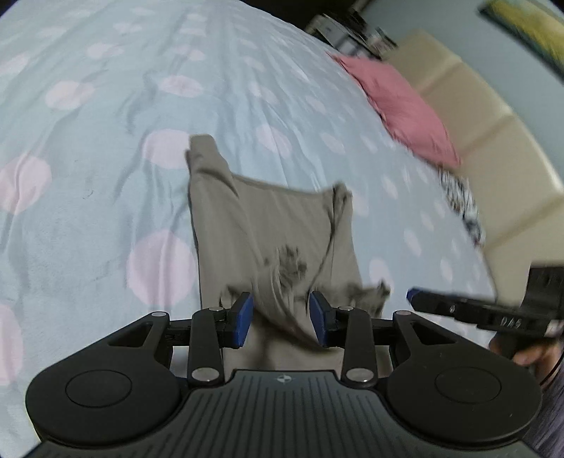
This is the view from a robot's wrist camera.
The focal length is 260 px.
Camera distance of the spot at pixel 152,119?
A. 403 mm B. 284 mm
B. 284 mm
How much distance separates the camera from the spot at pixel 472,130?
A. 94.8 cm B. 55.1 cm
A. 94.8 cm
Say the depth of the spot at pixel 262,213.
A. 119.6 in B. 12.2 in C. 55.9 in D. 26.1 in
B. 12.2 in
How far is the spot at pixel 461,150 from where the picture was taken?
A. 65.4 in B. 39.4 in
B. 39.4 in
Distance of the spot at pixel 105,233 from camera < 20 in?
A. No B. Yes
B. Yes
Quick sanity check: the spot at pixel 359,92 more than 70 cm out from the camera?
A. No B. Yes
B. Yes
